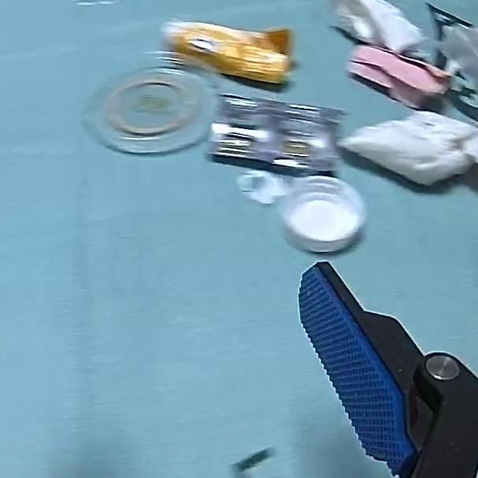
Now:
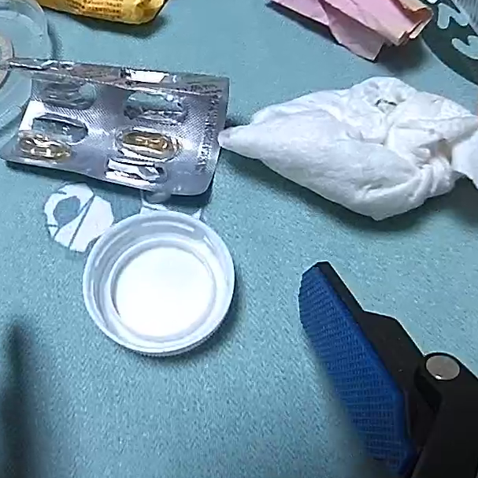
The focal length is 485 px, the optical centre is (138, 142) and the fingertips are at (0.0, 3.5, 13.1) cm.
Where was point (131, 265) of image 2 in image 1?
[305, 206]
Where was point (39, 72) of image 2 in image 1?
[223, 106]
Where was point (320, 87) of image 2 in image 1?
[388, 119]
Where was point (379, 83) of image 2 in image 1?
[421, 115]
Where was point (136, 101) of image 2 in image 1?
[286, 124]
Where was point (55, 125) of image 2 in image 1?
[236, 138]
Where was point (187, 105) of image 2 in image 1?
[317, 126]
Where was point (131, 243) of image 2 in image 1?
[303, 194]
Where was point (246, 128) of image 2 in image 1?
[351, 137]
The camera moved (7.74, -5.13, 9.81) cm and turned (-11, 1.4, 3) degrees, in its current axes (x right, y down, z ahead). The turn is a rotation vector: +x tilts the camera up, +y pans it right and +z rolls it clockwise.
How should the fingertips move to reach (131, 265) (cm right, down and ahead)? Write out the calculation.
In image 1: (305, 206)
Lens distortion: small
With the camera's turn undone = (305, 206) rotated by (11, -1.4, -3) degrees = (292, 104)
Parallax in x = 292 - 131 = 161 px
Pixels from centre = 292 - 138 = 154 px
Depth = (focal length · move right - pixels from centre · move ahead) / parallax = (485 · 7.74 - 154 · 9.81) / 161 = (3753.9 - 1510.74) / 161 = 2243.16 / 161 = 13.9 cm
Right of the camera = (x - centre x) · depth / focal length = (131 - 138) · 13.9 / 485 = -0.2 cm
Down from the camera = (y - centre y) · depth / focal length = (265 - 142) · 13.9 / 485 = 3.5 cm
From the fingertips = (right, down, depth) - fingertips = (-0.2, 3.5, 13.9) - (0.0, 3.5, 13.1) = (-0.2, 0.0, 0.8) cm
If I closed now, would that point be between the fingertips? maybe
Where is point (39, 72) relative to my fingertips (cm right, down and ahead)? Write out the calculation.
In image 1: (223, 106)
Lens distortion: small
With the camera's turn undone = (223, 106) rotated by (11, -1.4, -3) degrees = (209, 6)
Parallax in x = 209 - 39 = 170 px
Pixels from centre = 209 - 138 = 71 px
Depth = (focal length · move right - pixels from centre · move ahead) / parallax = (485 · 7.74 - 71 · 9.81) / 170 = (3753.9 - 696.51) / 170 = 3057.39 / 170 = 18.0 cm
Right of the camera = (x - centre x) · depth / focal length = (39 - 138) · 18.0 / 485 = -3.7 cm
Down from the camera = (y - centre y) · depth / focal length = (72 - 142) · 18.0 / 485 = -2.6 cm
From the fingertips = (right, down, depth) - fingertips = (-3.7, -2.6, 18.0) - (0.0, 3.5, 13.1) = (-3.7, -6.1, 4.9) cm
If I closed now, would that point be between the fingertips? no
